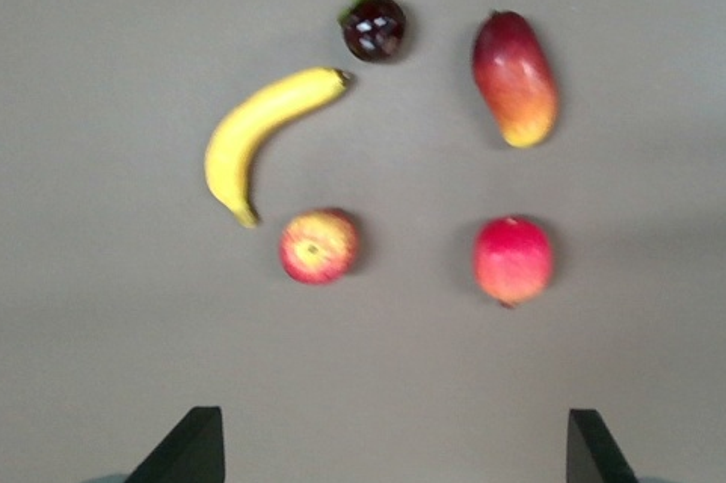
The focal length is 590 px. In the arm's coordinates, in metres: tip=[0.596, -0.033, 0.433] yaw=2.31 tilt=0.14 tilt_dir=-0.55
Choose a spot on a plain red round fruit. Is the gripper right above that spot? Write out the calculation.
Plain red round fruit: pixel (513, 258)
Where the gripper would land: (481, 223)
Error right in the image ≈ 0.033 m
Error up in the image ≈ -0.023 m
Image right, in the arm's axes = (cos(yaw), sin(yaw)) = (cos(2.31), sin(2.31)) = (-0.674, 0.739)
Image up, in the arm's axes = (-sin(yaw), cos(yaw)) = (-0.739, -0.674)
Move = error right × image right + error up × image up = 0.033 × (-0.674, 0.739) + (-0.023) × (-0.739, -0.674) = (-0.005, 0.040) m
New position = tip + move = (0.596, -0.033) + (-0.005, 0.040) = (0.591, 0.007) m
Length of the move = √((-0.005)² + 0.040²) = 0.040 m
Lined up (within 0.02 m)? 0.040 ≥ 0.02, so no
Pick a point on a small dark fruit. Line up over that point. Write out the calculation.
Small dark fruit: pixel (373, 27)
Where the gripper would land: (481, 223)
Error right in the image ≈ -0.091 m
Error up in the image ≈ 0.188 m
Image right, in the arm's axes = (cos(yaw), sin(yaw)) = (cos(2.31), sin(2.31)) = (-0.674, 0.739)
Image up, in the arm's axes = (-sin(yaw), cos(yaw)) = (-0.739, -0.674)
Move = error right × image right + error up × image up = -0.091 × (-0.674, 0.739) + 0.188 × (-0.739, -0.674) = (-0.078, -0.194) m
New position = tip + move = (0.596, -0.033) + (-0.078, -0.194) = (0.518, -0.227) m
Length of the move = √((-0.078)² + (-0.194)²) = 0.209 m
Lined up before the move (within 0.02 m)? 0.209 ≥ 0.02, so no
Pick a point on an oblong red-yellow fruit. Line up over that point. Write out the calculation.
Oblong red-yellow fruit: pixel (515, 79)
Where the gripper would land: (481, 223)
Error right in the image ≈ 0.035 m
Error up in the image ≈ 0.136 m
Image right, in the arm's axes = (cos(yaw), sin(yaw)) = (cos(2.31), sin(2.31)) = (-0.674, 0.739)
Image up, in the arm's axes = (-sin(yaw), cos(yaw)) = (-0.739, -0.674)
Move = error right × image right + error up × image up = 0.035 × (-0.674, 0.739) + 0.136 × (-0.739, -0.674) = (-0.124, -0.066) m
New position = tip + move = (0.596, -0.033) + (-0.124, -0.066) = (0.472, -0.099) m
Length of the move = √((-0.124)² + (-0.066)²) = 0.140 m
Lined up before the move (within 0.02 m)? 0.140 ≥ 0.02, so no
